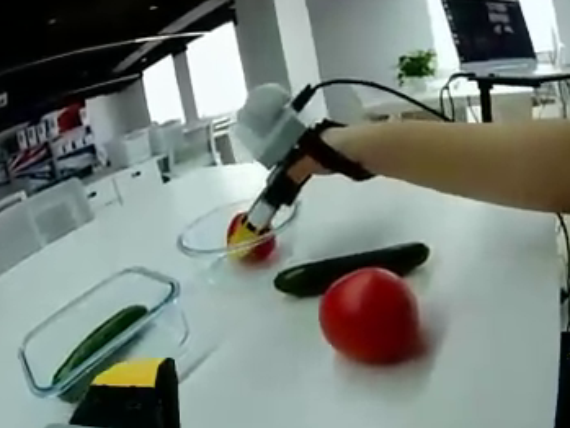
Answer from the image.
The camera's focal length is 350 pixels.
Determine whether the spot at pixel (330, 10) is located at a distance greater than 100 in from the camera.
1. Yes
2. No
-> 1
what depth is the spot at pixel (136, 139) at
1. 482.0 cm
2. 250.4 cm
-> 2
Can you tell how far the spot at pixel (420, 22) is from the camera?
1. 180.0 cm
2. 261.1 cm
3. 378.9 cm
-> 3
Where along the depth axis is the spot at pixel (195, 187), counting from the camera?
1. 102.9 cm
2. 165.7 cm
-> 1
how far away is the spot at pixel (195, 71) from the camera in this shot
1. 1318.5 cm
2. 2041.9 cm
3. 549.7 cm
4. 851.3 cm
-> 3
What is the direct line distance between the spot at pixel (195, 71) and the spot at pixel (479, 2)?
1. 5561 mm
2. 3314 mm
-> 1
